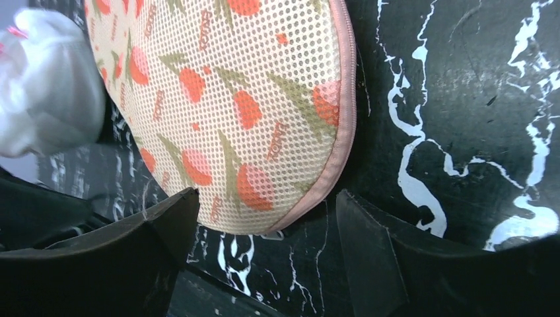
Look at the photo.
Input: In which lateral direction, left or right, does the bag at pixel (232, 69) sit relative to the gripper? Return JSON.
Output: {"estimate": "left"}
